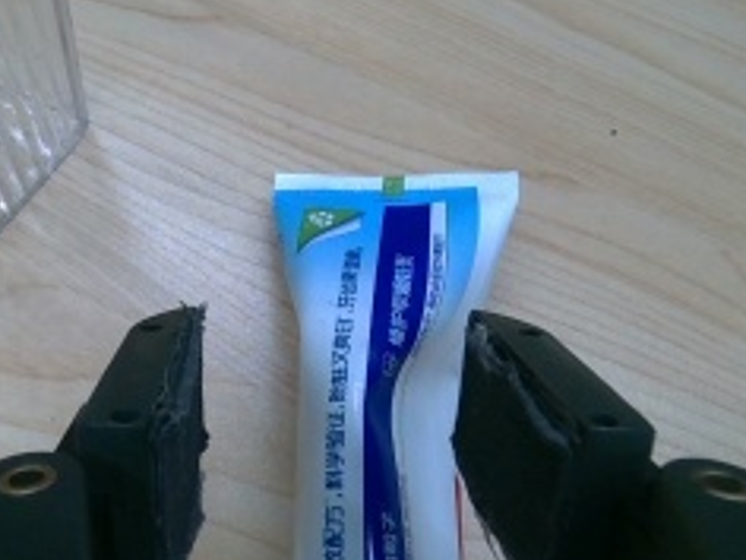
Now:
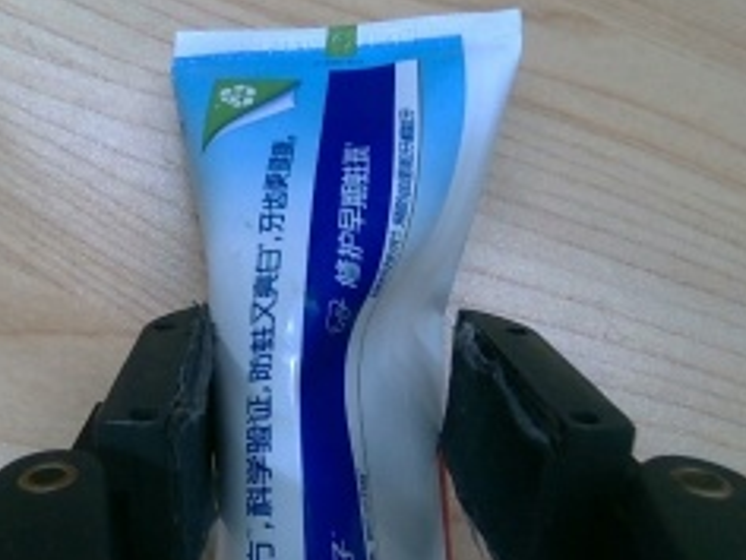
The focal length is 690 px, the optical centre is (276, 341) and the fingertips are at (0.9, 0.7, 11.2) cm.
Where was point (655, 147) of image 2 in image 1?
[621, 273]
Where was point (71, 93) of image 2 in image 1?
[196, 210]
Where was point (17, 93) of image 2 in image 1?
[158, 207]
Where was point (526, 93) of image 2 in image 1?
[524, 229]
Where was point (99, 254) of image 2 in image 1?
[210, 323]
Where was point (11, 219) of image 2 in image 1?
[148, 295]
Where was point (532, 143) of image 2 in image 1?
[529, 265]
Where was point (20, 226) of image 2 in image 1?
[154, 300]
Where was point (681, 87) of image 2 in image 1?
[639, 231]
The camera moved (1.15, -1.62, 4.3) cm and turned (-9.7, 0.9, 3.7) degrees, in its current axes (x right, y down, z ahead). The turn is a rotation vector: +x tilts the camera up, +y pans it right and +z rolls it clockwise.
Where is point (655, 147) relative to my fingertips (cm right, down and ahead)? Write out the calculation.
In image 1: (621, 273)
Lens distortion: small
Corrected for the turn = (621, 273) rotated by (9.7, -0.9, -3.7) degrees = (610, 130)
Disparity in x = 610 − 655 = -45 px
Pixels from centre = 610 − 276 = 334 px
Depth = (focal length × move right − pixels from centre × move ahead) ÷ disparity = (690 × 1.15 − 334 × 4.3) ÷ (-45) = (793.5 − 1436.2) ÷ (-45) = -642.7 ÷ (-45) = 14.3 cm
Right of the camera = (x − centre x) × depth ÷ focal length = (655 − 276) × 14.3 ÷ 690 = 7.9 cm
Down from the camera = (y − centre y) × depth ÷ focal length = (147 − 341) × 14.3 ÷ 690 = -4.0 cm
Offset = (right, down, depth) − fingertips = (7.9, -4.0, 14.3) − (0.9, 0.7, 11.2) = (7.0, -4.7, 3.1) cm
Between the fingers? no
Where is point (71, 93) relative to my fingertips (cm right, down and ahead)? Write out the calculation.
In image 1: (196, 210)
Lens distortion: small
Corrected for the turn = (196, 210) rotated by (9.7, -0.9, -3.7) degrees = (168, 90)
Disparity in x = 168 − 71 = 97 px
Pixels from centre = 168 − 276 = -108 px
Depth = (focal length × move right − pixels from centre × move ahead) ÷ disparity = (690 × 1.15 − (-108) × 4.3) ÷ 97 = (793.5 − (-464.4)) ÷ 97 = 1257.9 ÷ 97 = 13.0 cm
Right of the camera = (x − centre x) × depth ÷ focal length = (71 − 276) × 13.0 ÷ 690 = -3.9 cm
Down from the camera = (y − centre y) × depth ÷ focal length = (93 − 341) × 13.0 ÷ 690 = -4.7 cm
Offset = (right, down, depth) − fingertips = (-3.9, -4.7, 13.0) − (0.9, 0.7, 11.2) = (-4.8, -5.4, 1.8) cm
Between the fingers? no
